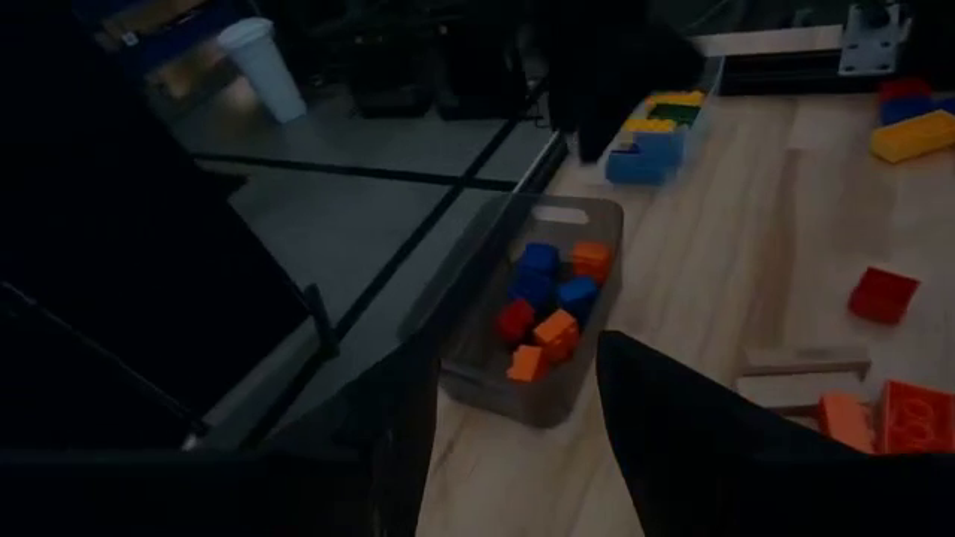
**Is the plain tan wooden block at (794, 360) less than 0.16 m away from the gripper tips or not? (yes/no)**
no

**Does the orange brick at (843, 412) lie on the left-hand or right-hand side of the gripper?**
right

**Which vertical adjustment, up or down in the camera picture, aims the jaws straight at the orange brick at (843, 412)?**
down

**In the direction the gripper is pointing, how far off is the small red block at (515, 318)? Roughly is fine.**
about 0.29 m

**How much approach distance remains between the fingertips and the orange brick at (843, 412)? Roughly is fine.**
about 0.15 m

**So if I just push forward from here, do I pass within 0.05 m of the small red block at (515, 318)? (yes/no)**
no

